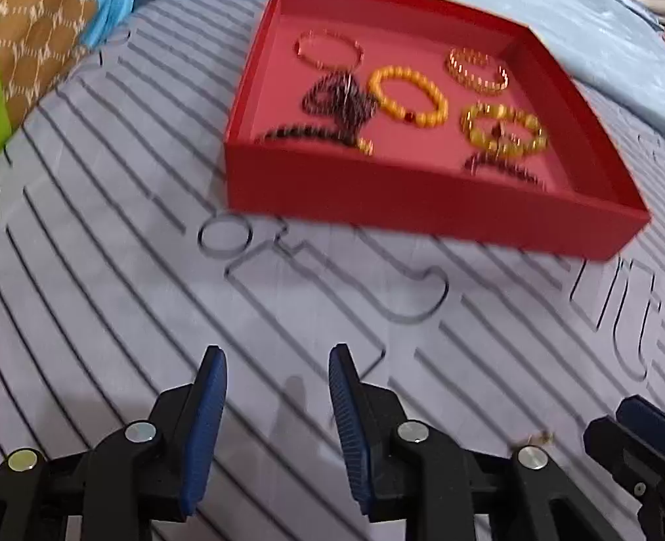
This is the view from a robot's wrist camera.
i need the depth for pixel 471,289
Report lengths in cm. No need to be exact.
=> Looks like 20 centimeters.
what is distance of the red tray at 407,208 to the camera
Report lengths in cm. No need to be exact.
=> The camera is 19 centimeters from the red tray at 407,208.
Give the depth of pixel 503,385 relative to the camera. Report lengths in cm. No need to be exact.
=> Pixel 503,385 sits about 17 centimeters away.
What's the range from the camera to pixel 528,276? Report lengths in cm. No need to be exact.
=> Estimated at 21 centimeters.
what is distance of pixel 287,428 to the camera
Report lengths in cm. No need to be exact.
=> The camera is 15 centimeters from pixel 287,428.
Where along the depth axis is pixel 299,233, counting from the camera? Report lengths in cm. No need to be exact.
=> Roughly 19 centimeters from the viewpoint.
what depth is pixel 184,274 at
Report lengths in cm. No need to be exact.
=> Maybe 17 centimeters.
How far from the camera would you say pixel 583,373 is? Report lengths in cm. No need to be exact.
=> Pixel 583,373 sits about 18 centimeters away.
